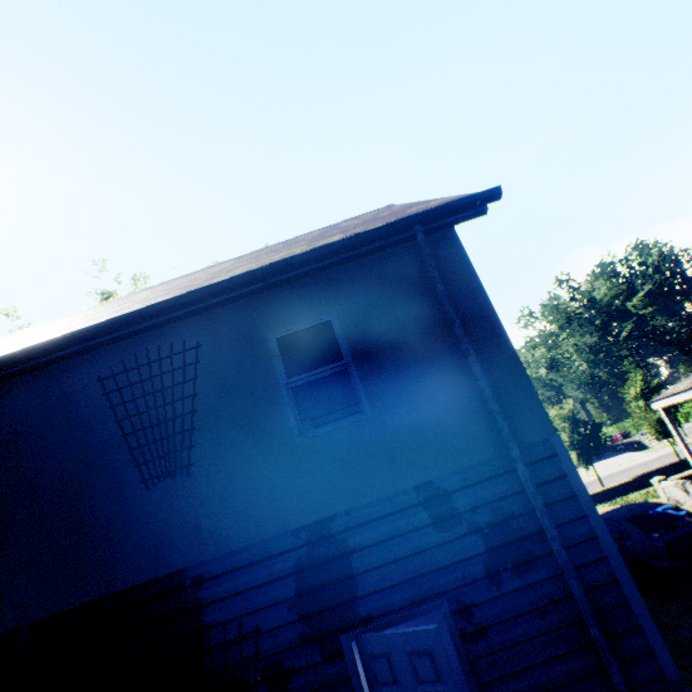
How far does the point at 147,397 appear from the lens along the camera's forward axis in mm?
5701

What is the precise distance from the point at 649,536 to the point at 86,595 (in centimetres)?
1107

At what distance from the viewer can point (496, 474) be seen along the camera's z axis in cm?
475

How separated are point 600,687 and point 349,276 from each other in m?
5.56

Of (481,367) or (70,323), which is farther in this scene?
(70,323)

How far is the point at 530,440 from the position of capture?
4.83 metres

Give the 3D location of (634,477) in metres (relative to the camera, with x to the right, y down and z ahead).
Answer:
(19.34, 8.82, 25.84)

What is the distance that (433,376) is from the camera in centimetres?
526

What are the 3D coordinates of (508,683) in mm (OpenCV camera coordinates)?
(1701, 3538, 4052)

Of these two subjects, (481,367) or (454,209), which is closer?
(481,367)

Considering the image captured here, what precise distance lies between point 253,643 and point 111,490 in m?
2.62

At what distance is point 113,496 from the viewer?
529 cm

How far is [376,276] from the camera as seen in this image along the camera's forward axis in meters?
5.88

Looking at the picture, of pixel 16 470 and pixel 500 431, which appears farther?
pixel 16 470

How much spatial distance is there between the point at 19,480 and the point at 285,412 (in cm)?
369

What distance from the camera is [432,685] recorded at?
149 inches

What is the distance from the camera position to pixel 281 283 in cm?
596

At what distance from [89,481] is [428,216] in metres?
5.78

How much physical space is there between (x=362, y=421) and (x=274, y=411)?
119 cm

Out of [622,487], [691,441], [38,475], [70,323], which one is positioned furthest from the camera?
[691,441]

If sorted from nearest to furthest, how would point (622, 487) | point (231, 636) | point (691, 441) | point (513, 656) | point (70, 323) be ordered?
1. point (513, 656)
2. point (231, 636)
3. point (70, 323)
4. point (622, 487)
5. point (691, 441)

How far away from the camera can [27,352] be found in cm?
569

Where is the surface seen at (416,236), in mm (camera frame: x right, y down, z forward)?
(1048, -1607, 5926)
